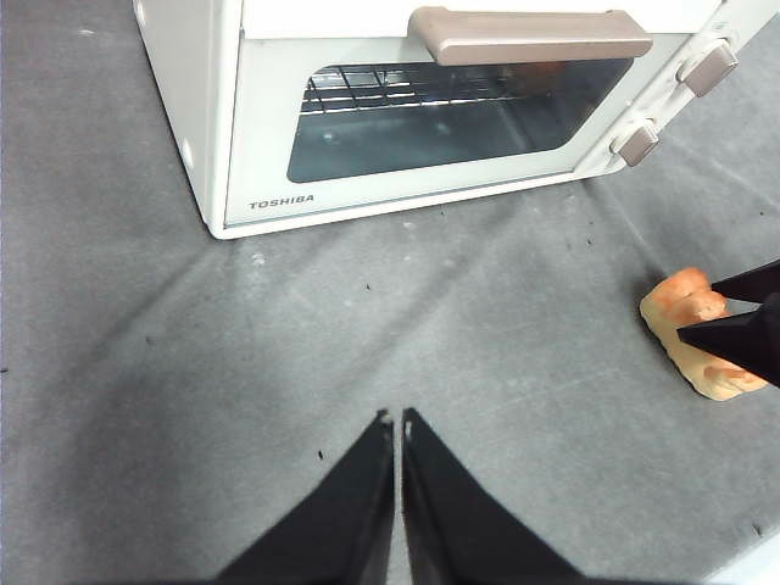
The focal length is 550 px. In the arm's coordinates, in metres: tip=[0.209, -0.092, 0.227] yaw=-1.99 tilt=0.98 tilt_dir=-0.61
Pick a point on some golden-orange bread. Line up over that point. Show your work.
Golden-orange bread: at (684, 299)
Spot straight below the gripper: (296, 552)
Offset right in the picture ≈ 0.271 m
Offset up in the picture ≈ 0.180 m
Picture right, in the arm's axes = (cos(yaw), sin(yaw)) = (cos(-1.99), sin(-1.99)) = (-0.407, -0.913)
Picture up, in the arm's axes = (-sin(yaw), cos(yaw)) = (0.913, -0.407)
Move = offset right * picture right + offset up * picture up = 0.271 * (-0.407, -0.913) + 0.180 * (0.913, -0.407) = (0.054, -0.321) m
Goal = tip + move = (0.209, -0.092) + (0.054, -0.321) = (0.263, -0.413) m
Distance to move = sqrt(0.054^2 + (-0.321)^2) = 0.326 m
Lined up to begin with (within 0.02 m)? 0.326 >= 0.02, so no
